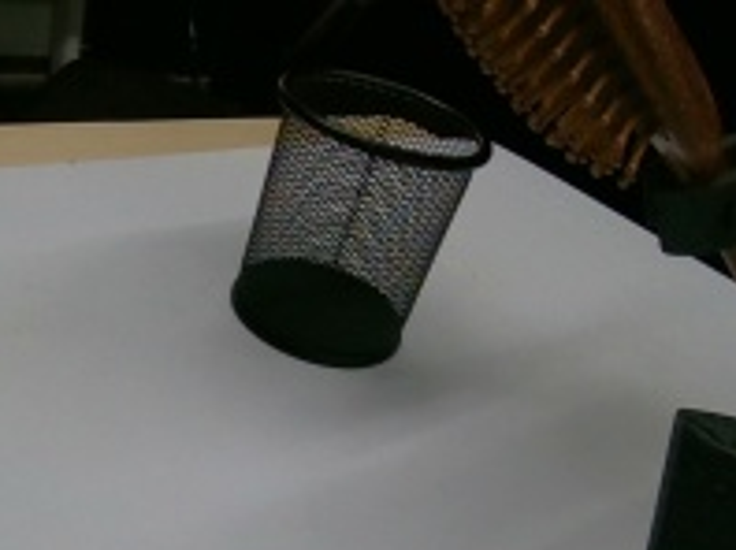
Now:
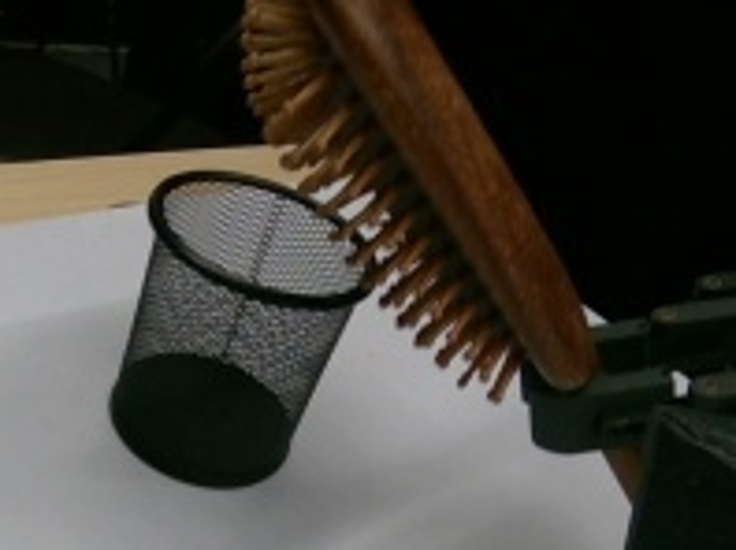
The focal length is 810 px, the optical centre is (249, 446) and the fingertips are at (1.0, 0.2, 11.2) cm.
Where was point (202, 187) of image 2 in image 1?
[327, 81]
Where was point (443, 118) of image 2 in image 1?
out of view
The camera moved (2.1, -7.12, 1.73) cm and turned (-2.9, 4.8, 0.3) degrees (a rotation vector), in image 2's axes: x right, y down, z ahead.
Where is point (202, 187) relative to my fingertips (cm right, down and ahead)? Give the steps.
Same point in image 1: (327, 81)
Lens distortion: small
With the camera's turn undone = (327, 81) rotated by (2.9, -4.8, -0.3) degrees = (258, 32)
Disparity in y = 32 - 187 = -155 px
Pixels from centre = 32 - 446 = -414 px
Depth = (focal length × move down - pixels from centre × move ahead) / disparity = (810 × (-7.12) - (-414) × 1.73) / (-155) = (-5767.2 - (-716.22)) / (-155) = -5050.98 / (-155) = 32.6 cm
Right of the camera = (x - centre x) × depth / focal length = (202 - 249) × 32.6 / 810 = -1.9 cm
Down from the camera = (y - centre y) × depth / focal length = (187 - 446) × 32.6 / 810 = -10.4 cm
From the fingertips = (right, down, depth) - fingertips = (-1.9, -10.4, 32.6) - (1.0, 0.2, 11.2) = (-2.9, -10.6, 21.4) cm
Between the fingers? no
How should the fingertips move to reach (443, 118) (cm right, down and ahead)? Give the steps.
Same point in image 1: out of view, so can't triangulate
Depth ≈ 18.0 cm
Right of the camera = (x - centre x) × depth / focal length = (443 - 249) × 18.0 / 810 = 4.3 cm
Down from the camera = (y - centre y) × depth / focal length = (118 - 446) × 18.0 / 810 = -7.3 cm
From the fingertips = (right, down, depth) - fingertips = (4.3, -7.3, 18.0) - (1.0, 0.2, 11.2) = (3.3, -7.5, 6.8) cm
Between the fingers? no
